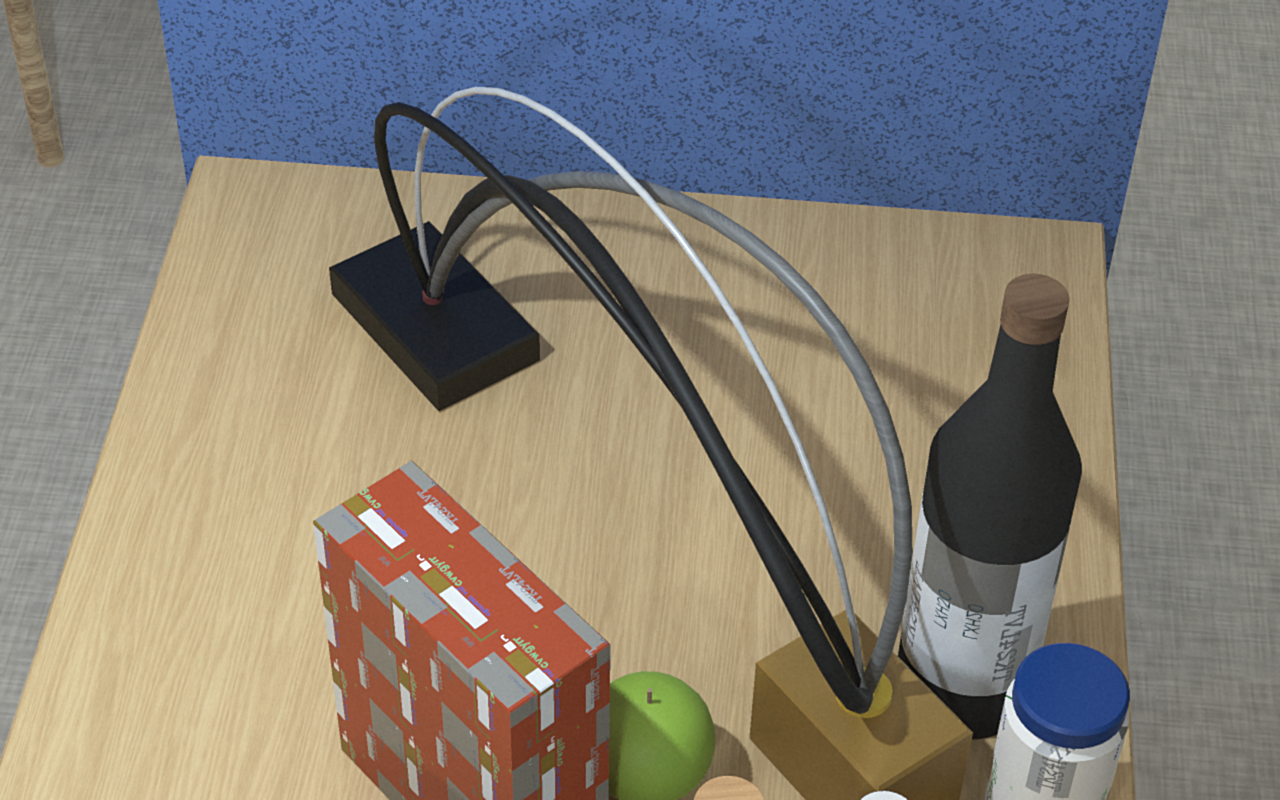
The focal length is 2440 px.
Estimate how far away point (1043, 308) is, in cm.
112.7
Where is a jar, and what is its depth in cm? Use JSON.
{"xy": [1060, 727], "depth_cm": 119.3}
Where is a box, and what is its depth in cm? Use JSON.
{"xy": [456, 655], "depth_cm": 112.0}
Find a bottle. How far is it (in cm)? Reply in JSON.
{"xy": [994, 518], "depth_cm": 119.3}
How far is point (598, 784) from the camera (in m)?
1.203
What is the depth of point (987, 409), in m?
1.177
